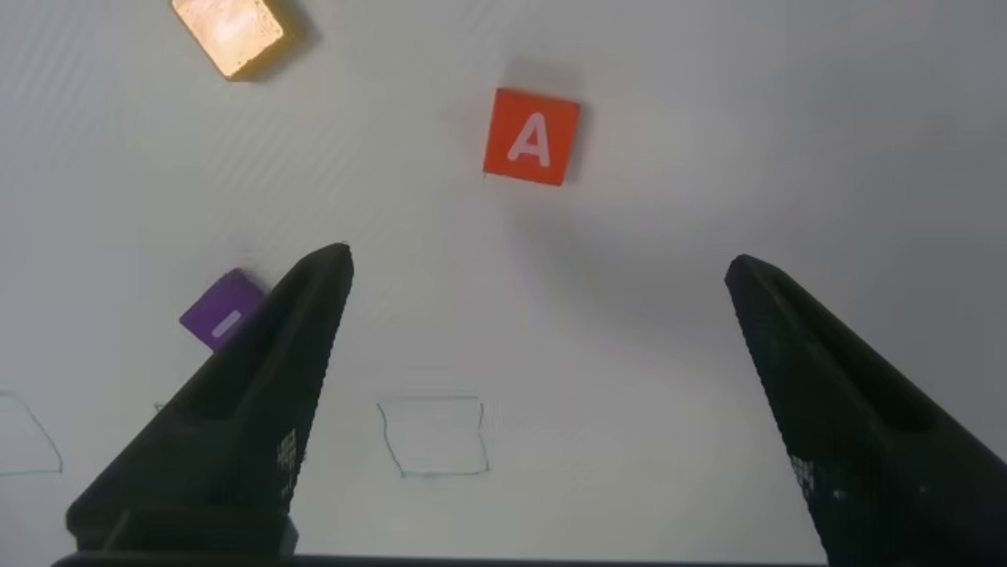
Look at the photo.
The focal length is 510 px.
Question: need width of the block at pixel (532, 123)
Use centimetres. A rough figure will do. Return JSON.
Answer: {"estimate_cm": 3}

